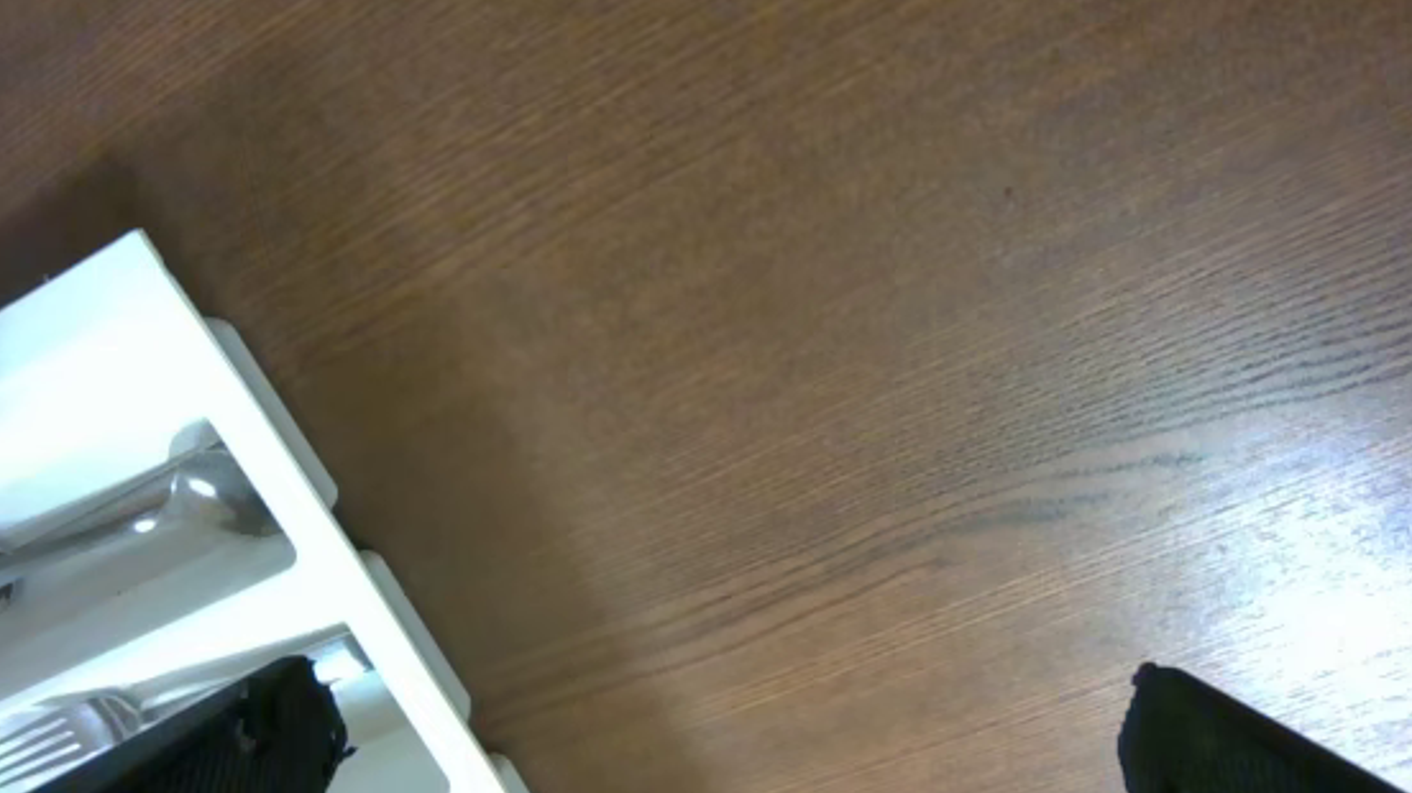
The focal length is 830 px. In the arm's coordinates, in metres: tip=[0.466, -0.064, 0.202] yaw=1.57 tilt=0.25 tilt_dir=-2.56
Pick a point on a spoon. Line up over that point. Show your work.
Spoon: at (200, 492)
Going straight down, the gripper lands at: (808, 368)
Error right in the picture ≈ -0.250 m
Error up in the picture ≈ -0.060 m
Picture right, in the arm's axes = (cos(yaw), sin(yaw)) = (cos(1.57), sin(1.57)) = (0.001, 1.000)
Picture up, in the arm's axes = (-sin(yaw), cos(yaw)) = (-1.000, 0.001)
Move = error right × picture right + error up × picture up = -0.250 × (0.001, 1.000) + (-0.060) × (-1.000, 0.001) = (0.060, -0.250) m
Goal = tip + move = (0.466, -0.064) + (0.060, -0.250) = (0.526, -0.314) m
Distance to move = √(0.060² + (-0.250)²) = 0.257 m
Lined up before the move (within 0.02 m)? 0.257 ≥ 0.02, so no
